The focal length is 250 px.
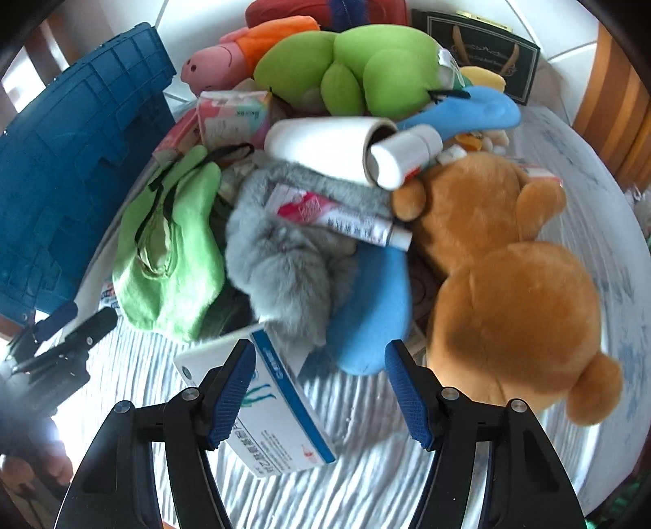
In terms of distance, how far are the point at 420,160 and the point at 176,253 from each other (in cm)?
21.4

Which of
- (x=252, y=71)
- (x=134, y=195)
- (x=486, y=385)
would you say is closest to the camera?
(x=486, y=385)

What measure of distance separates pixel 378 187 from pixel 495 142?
0.20 meters

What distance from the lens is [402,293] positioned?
0.456 ft

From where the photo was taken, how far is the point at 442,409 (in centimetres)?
6.7

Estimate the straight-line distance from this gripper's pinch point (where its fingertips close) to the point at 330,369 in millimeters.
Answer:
76

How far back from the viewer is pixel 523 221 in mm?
104

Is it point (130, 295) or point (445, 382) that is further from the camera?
point (130, 295)

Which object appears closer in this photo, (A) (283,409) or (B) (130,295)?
(A) (283,409)

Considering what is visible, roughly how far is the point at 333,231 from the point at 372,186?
37 mm

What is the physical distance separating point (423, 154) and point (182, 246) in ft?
0.67

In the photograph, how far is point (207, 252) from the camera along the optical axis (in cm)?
17.6

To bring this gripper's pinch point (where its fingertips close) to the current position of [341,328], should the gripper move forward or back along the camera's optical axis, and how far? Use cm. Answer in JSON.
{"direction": "forward", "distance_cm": 2.2}

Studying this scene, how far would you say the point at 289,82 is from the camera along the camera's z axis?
191mm

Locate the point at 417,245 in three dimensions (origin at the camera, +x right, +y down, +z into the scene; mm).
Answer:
(65, -22, 160)

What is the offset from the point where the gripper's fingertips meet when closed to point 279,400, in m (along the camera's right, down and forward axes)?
(-0.027, 0.040, 0.012)

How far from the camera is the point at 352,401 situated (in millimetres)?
181

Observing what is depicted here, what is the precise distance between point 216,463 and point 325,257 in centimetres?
20.8

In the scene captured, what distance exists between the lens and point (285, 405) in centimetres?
14.2

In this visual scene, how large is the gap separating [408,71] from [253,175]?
15.2cm

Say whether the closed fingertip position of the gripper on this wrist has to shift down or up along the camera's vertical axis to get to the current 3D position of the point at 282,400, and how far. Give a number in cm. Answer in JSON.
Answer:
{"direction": "down", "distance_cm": 4.0}

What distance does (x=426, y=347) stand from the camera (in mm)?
149

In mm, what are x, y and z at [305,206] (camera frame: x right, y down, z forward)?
(-10, -46, 159)

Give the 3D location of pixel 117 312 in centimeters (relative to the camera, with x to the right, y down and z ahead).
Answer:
(-26.4, 4.6, 24.4)

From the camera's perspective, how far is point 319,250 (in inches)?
5.86

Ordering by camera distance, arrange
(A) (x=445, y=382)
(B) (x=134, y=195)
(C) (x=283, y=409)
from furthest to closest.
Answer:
(B) (x=134, y=195)
(C) (x=283, y=409)
(A) (x=445, y=382)

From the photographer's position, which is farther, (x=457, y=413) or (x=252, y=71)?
(x=252, y=71)
